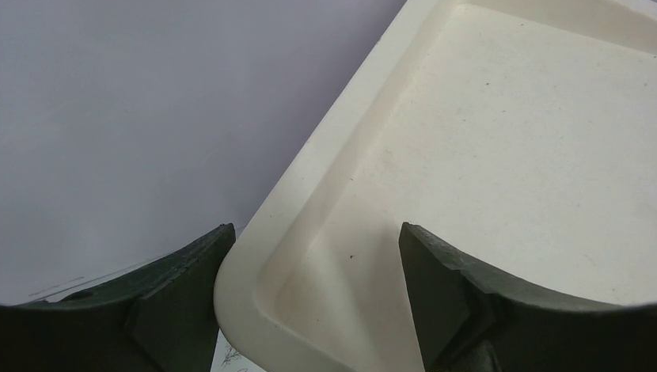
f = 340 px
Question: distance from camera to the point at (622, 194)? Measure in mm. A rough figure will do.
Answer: 172 mm.

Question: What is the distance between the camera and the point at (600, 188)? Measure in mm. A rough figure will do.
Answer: 173 mm.

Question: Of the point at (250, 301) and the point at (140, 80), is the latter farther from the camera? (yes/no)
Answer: Yes.

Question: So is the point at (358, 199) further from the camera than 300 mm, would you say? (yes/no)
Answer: No.

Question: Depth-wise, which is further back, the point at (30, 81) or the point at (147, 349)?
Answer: The point at (30, 81).

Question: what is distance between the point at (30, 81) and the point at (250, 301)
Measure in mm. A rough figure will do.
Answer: 181 mm.

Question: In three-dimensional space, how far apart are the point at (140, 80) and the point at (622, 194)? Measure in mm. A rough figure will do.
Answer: 277 mm.

